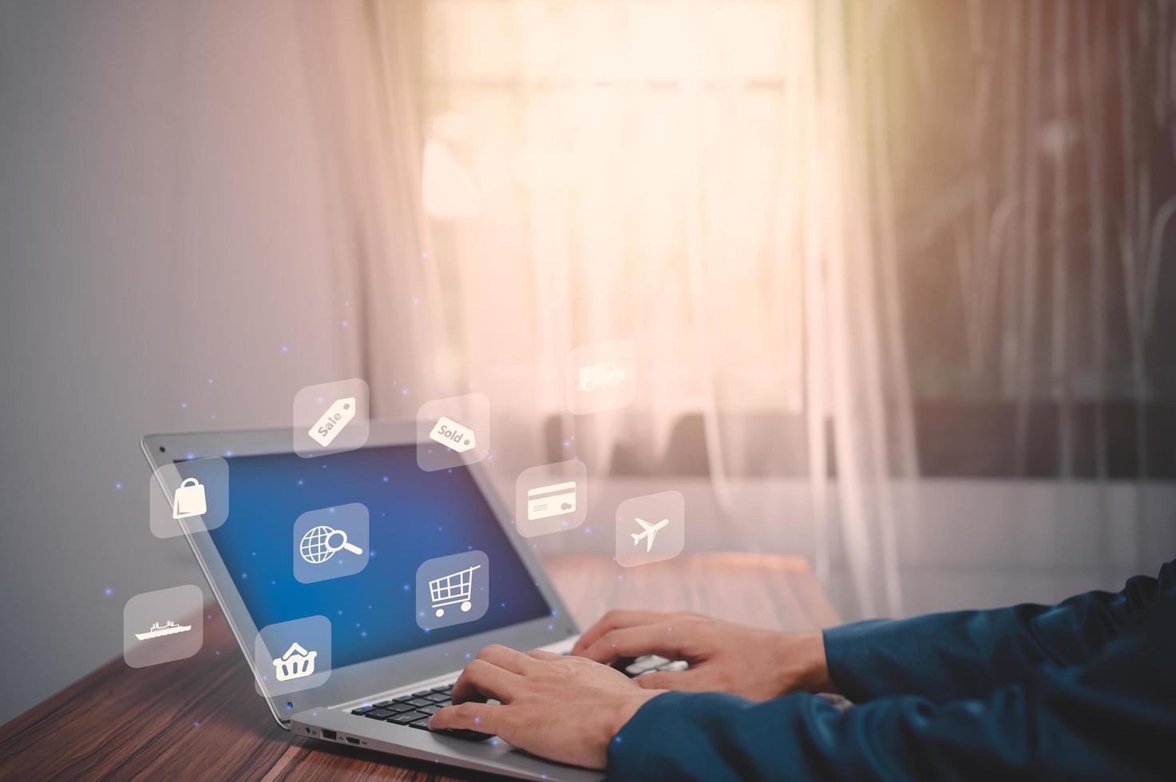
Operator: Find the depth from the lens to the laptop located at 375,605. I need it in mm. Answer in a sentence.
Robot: The camera sees the laptop located at 375,605 at a depth of 650 millimetres.
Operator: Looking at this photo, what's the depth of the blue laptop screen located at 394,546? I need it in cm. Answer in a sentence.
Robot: Looking through the camera, the blue laptop screen located at 394,546 is about 69 centimetres away.
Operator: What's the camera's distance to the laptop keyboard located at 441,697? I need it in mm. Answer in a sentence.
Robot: In camera coordinates, the laptop keyboard located at 441,697 has a depth of 600 millimetres.
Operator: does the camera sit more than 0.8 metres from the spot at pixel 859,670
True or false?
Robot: false
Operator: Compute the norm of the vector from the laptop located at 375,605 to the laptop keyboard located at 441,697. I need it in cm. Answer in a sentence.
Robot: The distance separating the laptop located at 375,605 and the laptop keyboard located at 441,697 is roughly 9 centimetres.
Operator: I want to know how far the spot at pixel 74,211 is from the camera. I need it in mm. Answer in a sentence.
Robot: Along the camera's viewing axis, the spot at pixel 74,211 is 806 millimetres out.
